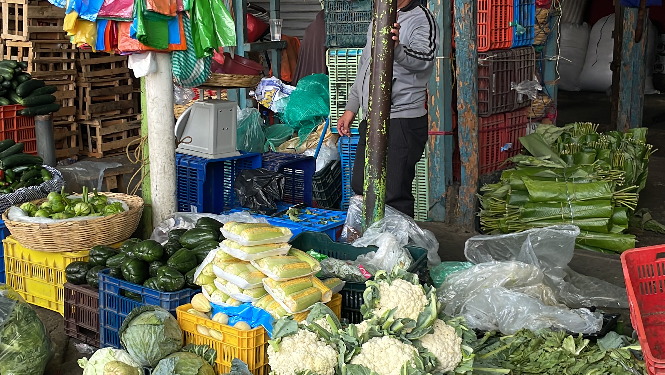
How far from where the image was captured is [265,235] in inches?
160

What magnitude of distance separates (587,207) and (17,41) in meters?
6.29

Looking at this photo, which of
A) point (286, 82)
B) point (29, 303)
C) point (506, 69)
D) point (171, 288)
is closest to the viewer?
point (171, 288)

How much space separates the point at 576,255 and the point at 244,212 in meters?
2.51

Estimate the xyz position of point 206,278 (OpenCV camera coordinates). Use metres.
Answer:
(-0.61, 0.44, 4.13)

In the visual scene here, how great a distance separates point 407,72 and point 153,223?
1928mm

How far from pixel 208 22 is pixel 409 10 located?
132cm

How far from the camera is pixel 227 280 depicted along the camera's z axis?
402 cm

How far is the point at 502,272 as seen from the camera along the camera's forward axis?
15.8 feet

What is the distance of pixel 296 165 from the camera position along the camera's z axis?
21.6 ft

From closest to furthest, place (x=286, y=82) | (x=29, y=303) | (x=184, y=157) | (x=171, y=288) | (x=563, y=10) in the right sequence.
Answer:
(x=171, y=288) < (x=29, y=303) < (x=184, y=157) < (x=286, y=82) < (x=563, y=10)

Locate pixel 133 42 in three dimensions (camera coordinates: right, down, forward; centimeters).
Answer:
(-119, -87, 509)

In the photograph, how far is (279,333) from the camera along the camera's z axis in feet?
12.5

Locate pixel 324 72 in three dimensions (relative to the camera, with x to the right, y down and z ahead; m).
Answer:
(-0.09, -1.29, 9.74)

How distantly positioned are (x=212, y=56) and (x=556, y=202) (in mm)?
2967

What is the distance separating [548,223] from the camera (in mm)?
6839

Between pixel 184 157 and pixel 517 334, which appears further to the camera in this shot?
pixel 184 157

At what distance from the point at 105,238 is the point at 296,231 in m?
1.14

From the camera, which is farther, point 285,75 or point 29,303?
point 285,75

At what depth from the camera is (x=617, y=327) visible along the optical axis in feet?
15.5

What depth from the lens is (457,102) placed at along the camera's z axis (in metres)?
7.07

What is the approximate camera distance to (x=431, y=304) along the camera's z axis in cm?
401

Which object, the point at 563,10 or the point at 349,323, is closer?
the point at 349,323
